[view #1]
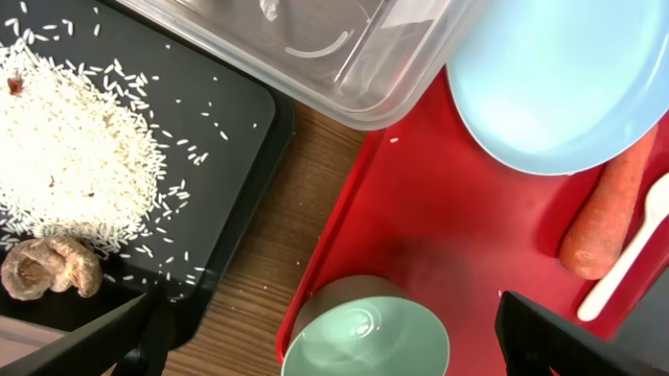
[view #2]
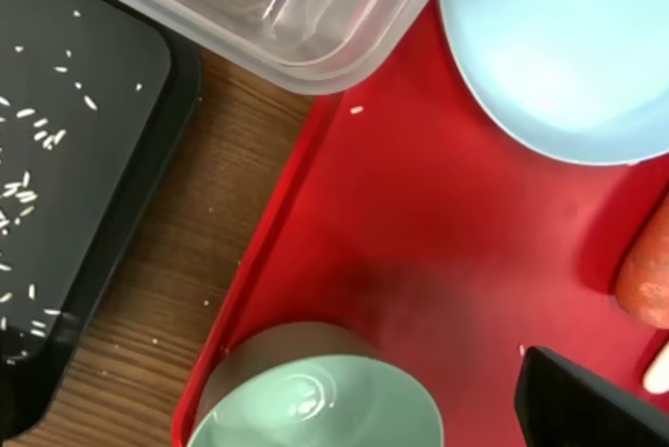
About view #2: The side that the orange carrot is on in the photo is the right.
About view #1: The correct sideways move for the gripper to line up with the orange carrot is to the right.
